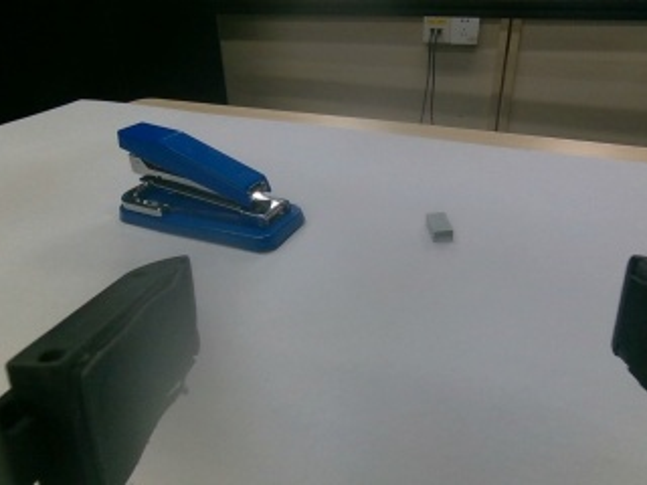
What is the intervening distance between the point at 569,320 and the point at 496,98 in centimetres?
135.6

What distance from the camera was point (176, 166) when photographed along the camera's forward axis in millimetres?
298

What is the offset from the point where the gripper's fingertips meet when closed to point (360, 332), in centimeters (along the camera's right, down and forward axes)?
(-0.1, 3.8, 10.3)

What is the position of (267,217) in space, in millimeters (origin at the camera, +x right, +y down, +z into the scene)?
(-35, -16, 285)

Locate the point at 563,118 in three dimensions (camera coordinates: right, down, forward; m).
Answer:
(0.765, -0.398, 1.335)

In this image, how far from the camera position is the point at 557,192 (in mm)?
310

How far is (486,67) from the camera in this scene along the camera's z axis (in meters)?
1.345

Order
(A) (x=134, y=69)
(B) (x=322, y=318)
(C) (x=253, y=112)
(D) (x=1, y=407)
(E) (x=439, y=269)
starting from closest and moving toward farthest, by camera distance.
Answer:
(D) (x=1, y=407) → (B) (x=322, y=318) → (E) (x=439, y=269) → (C) (x=253, y=112) → (A) (x=134, y=69)

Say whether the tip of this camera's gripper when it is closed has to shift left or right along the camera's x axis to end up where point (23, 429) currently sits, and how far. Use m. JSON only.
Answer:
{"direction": "left", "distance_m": 0.057}

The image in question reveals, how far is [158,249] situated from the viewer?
0.959ft

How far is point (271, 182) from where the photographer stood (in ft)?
1.201

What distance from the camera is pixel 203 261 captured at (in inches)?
10.88

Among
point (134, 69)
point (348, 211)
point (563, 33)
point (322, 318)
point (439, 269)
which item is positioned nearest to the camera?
point (322, 318)

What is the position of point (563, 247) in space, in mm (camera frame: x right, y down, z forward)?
(146, 3, 255)

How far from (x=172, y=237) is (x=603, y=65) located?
1.402 meters

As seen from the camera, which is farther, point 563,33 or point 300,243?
point 563,33

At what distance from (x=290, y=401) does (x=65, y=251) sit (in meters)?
0.201

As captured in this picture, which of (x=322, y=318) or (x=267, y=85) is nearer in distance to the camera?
(x=322, y=318)

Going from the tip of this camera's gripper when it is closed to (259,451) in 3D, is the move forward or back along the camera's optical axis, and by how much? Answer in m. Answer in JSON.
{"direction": "forward", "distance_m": 0.056}

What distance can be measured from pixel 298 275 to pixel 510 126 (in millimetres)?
1379

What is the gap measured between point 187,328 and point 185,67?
1293 mm

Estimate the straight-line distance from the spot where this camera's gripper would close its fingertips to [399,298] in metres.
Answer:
0.125

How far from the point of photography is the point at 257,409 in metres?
0.183

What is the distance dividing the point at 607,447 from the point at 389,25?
1444mm

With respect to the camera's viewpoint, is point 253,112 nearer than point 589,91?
Yes

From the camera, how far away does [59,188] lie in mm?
387

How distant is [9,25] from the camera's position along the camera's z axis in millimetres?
836
